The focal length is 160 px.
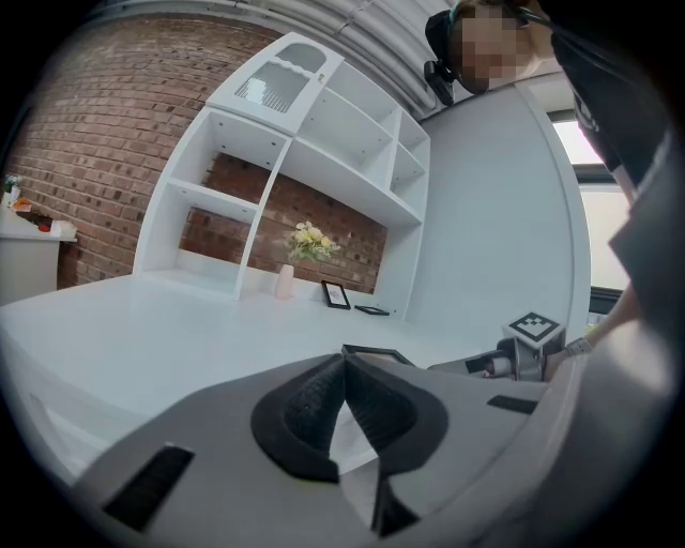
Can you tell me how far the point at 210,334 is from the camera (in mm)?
187

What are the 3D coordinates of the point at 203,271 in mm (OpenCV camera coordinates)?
(-493, -2, 478)

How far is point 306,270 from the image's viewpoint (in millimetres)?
783

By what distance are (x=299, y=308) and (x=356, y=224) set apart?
0.626m

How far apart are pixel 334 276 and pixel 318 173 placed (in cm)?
51.0

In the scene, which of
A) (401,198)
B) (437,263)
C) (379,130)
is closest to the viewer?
(379,130)

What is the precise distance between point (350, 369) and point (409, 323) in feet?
2.288

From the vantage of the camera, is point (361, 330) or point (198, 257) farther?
point (198, 257)

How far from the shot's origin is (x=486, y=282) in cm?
70.0

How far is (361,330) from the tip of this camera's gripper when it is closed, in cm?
34.0

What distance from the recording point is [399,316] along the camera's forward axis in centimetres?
74.5

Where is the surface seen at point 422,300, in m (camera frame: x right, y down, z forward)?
(0.537, 0.188, 1.000)

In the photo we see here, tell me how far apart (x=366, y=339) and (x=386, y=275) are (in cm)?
57.1

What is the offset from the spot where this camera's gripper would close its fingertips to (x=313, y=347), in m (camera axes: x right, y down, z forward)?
(-0.056, 0.075, 0.148)

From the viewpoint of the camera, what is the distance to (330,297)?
2.227 feet

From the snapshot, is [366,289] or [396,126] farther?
[366,289]

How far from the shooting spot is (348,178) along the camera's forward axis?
55.5 cm

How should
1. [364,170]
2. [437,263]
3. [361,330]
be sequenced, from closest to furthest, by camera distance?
[361,330]
[364,170]
[437,263]

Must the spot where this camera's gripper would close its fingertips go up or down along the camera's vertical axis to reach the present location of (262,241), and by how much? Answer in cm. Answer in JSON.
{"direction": "up", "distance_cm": 18.7}

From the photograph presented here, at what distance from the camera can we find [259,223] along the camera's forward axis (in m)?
0.645

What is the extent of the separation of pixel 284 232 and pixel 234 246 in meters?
0.223

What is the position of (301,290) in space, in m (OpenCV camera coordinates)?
(-0.174, 0.081, 0.686)

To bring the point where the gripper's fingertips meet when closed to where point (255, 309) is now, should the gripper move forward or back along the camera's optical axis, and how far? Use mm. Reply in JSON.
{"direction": "forward", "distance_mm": 239}

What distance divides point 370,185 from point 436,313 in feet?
2.713

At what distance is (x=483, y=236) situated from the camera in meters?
0.748

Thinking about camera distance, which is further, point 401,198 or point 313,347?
point 401,198

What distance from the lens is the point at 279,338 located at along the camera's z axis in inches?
9.93
